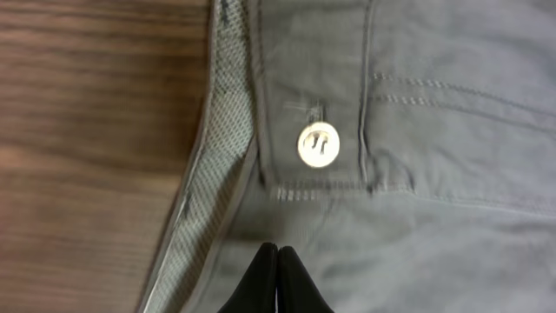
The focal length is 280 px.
| the pale round button at column 319, row 138 distance from the grey cloth at column 415, row 224 | 0.061 m |
| the grey cloth at column 415, row 224 camera depth | 0.126 m |
| the pale round button width across | 0.017 m |
